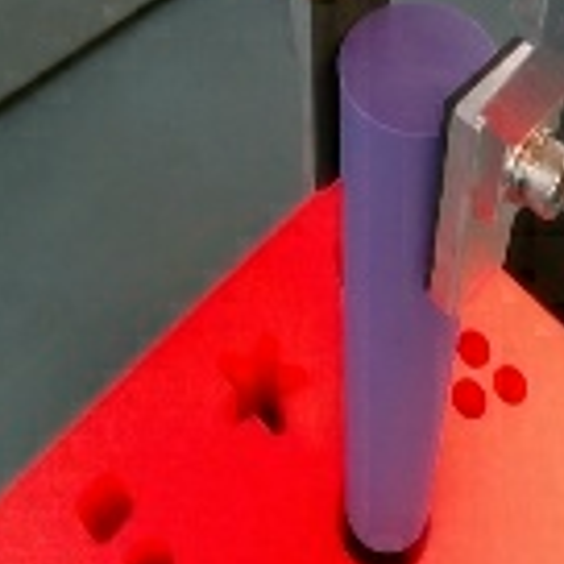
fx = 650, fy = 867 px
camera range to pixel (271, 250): 30.1 cm
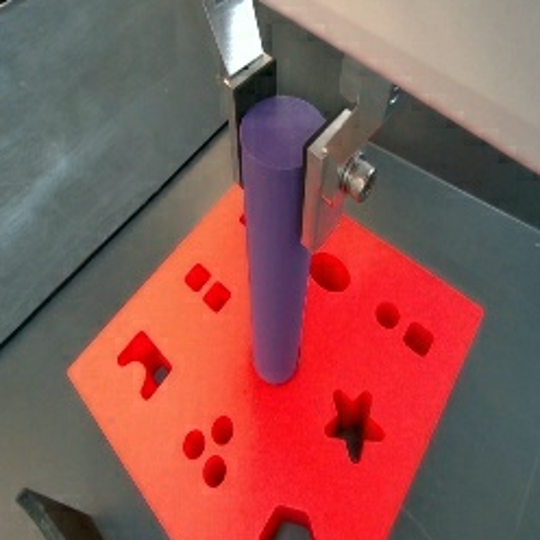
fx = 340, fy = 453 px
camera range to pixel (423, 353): 25.8 cm
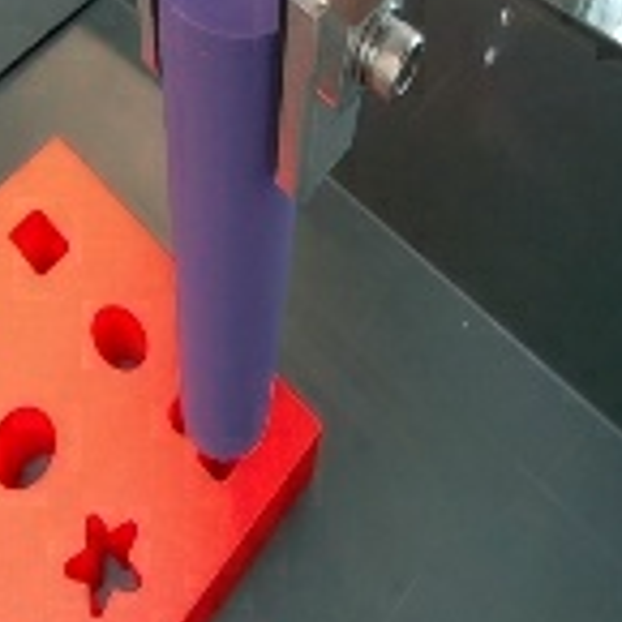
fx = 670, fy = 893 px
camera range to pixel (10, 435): 34.9 cm
